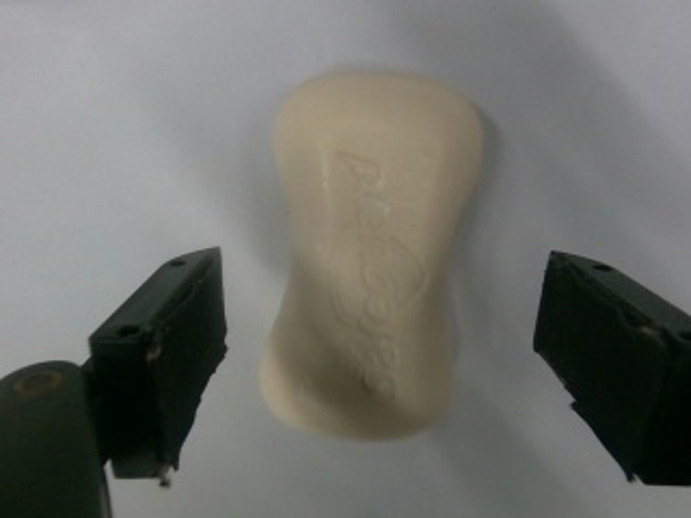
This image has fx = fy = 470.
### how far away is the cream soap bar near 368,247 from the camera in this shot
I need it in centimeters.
The cream soap bar near 368,247 sits about 10.8 cm away.

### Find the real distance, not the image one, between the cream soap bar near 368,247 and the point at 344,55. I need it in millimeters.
Around 60 mm, point to point.

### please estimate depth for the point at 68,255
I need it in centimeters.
The point at 68,255 sits about 14.1 cm away.

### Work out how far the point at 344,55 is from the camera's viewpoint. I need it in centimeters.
Close to 13.2 cm.

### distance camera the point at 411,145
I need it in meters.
Its depth is about 0.105 m.

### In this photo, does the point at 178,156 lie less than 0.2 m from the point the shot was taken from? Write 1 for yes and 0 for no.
1

